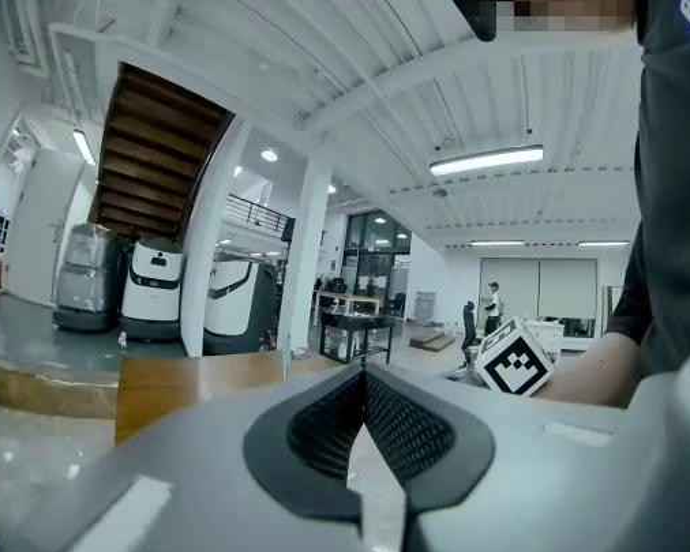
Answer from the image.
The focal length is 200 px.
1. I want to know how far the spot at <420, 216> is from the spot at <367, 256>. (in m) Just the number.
1.93
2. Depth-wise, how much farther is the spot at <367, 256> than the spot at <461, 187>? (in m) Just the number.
2.97
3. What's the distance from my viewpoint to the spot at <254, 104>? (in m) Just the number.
1.45
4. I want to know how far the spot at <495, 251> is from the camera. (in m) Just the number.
4.36
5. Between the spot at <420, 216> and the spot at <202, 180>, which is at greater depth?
spot at <420, 216>
